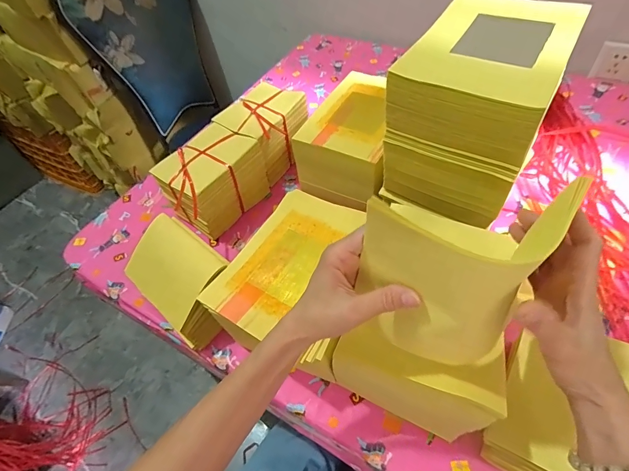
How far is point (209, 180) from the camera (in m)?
0.599
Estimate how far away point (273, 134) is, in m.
0.672
